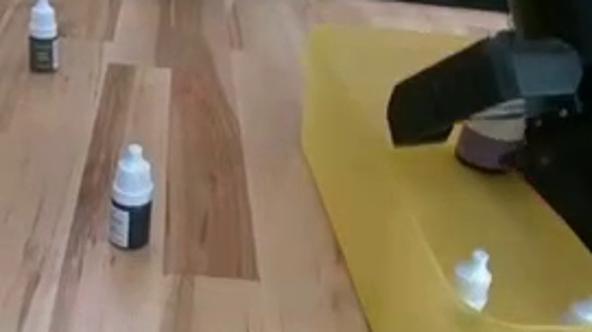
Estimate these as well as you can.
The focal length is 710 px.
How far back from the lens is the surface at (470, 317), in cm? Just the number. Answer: 23.0
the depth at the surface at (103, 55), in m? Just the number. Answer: 0.516
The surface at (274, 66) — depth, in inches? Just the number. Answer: 21.7
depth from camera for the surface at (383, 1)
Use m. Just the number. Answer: 0.747
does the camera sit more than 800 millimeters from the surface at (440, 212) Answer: no
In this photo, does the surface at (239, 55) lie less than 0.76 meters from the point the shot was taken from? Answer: yes
